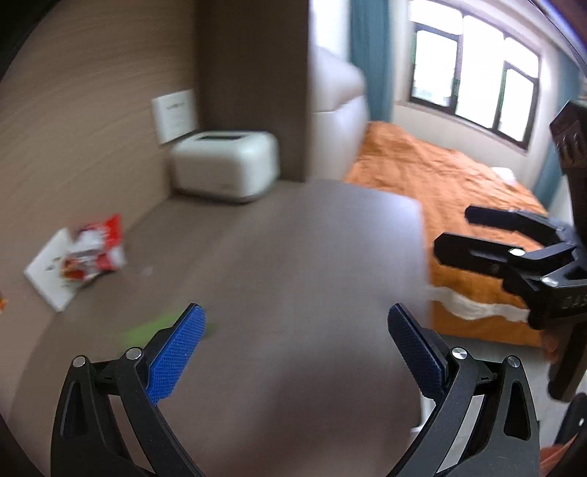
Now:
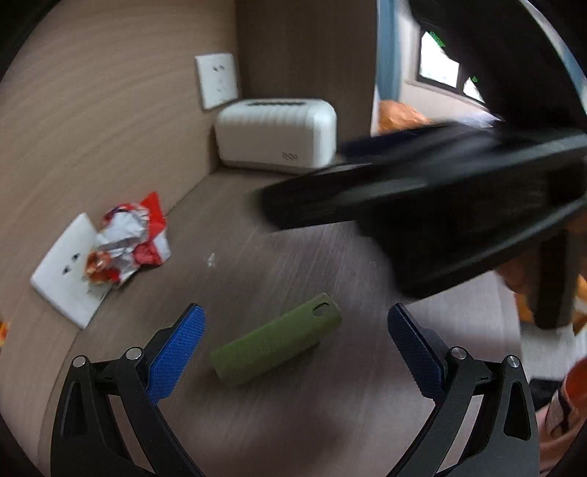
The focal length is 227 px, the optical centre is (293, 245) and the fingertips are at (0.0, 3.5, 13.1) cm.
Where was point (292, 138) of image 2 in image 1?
[225, 170]
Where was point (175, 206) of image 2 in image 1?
[135, 225]
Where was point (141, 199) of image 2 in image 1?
[107, 219]
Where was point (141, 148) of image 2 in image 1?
[106, 180]
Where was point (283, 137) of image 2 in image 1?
[219, 169]
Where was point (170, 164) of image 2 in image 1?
[130, 192]
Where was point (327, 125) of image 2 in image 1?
[256, 158]
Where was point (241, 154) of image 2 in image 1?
[189, 183]
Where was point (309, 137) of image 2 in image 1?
[237, 170]
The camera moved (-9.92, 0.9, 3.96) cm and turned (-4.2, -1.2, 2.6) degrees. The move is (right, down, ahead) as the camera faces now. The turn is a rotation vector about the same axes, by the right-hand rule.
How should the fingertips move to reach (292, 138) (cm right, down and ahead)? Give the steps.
Match in image 1: (225, 170)
Lens distortion: too large to triangulate
Depth by eye: about 26.8 cm
Right of the camera: about -0.1 cm
Down from the camera: about -13.7 cm
Offset = (right, down, depth) - fingertips = (-0.1, -13.7, 26.8) - (0.0, 3.5, 13.1) = (-0.1, -17.2, 13.7) cm
If I closed now, would that point be between the fingertips? no
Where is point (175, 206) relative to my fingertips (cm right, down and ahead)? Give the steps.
Match in image 1: (135, 225)
Lens distortion: too large to triangulate
Depth by eye: about 27.6 cm
Right of the camera: about -16.1 cm
Down from the camera: about -5.3 cm
Offset = (right, down, depth) - fingertips = (-16.1, -5.3, 27.6) - (0.0, 3.5, 13.1) = (-16.1, -8.8, 14.5) cm
If I closed now, would that point be between the fingertips? no
